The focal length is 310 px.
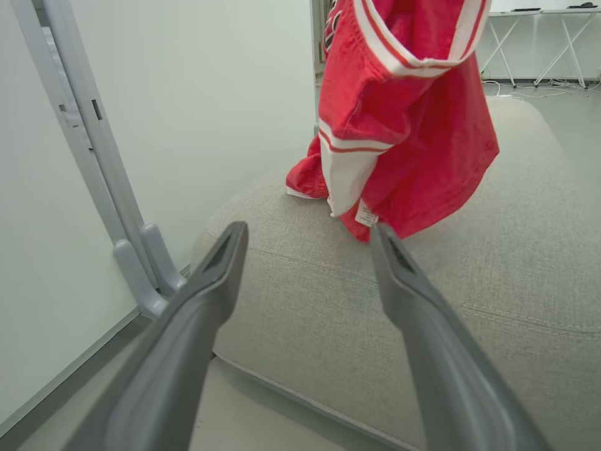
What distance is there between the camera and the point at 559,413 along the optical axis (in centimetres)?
26.1

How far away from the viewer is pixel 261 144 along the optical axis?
1017 millimetres

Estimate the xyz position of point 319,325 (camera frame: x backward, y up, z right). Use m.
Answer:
(-0.350, -0.113, 0.022)

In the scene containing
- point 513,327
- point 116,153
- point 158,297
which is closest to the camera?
point 513,327

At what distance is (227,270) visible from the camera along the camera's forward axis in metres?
0.09

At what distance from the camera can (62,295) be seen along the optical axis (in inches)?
20.89

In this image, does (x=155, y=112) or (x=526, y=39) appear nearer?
(x=155, y=112)

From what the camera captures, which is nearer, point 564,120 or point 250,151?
point 250,151

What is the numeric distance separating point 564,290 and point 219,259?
0.33 meters

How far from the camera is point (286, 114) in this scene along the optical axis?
1132 mm

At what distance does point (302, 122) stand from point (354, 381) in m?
1.09

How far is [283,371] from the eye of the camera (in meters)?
0.42

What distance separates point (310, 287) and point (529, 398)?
22.5cm

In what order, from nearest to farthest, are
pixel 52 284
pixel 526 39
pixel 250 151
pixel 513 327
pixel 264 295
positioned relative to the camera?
1. pixel 513 327
2. pixel 264 295
3. pixel 52 284
4. pixel 250 151
5. pixel 526 39

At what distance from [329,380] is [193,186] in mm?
577

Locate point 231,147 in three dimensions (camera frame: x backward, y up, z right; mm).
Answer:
(-881, 226, -198)

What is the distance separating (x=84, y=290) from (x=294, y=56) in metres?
1.01

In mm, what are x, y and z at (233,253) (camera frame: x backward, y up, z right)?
(-91, -8, -20)

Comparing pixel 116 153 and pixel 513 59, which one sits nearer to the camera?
pixel 116 153

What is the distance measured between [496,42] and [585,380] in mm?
3790

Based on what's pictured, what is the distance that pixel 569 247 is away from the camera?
12.16 inches

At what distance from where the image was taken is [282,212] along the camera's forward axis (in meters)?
0.42

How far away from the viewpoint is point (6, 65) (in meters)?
0.41
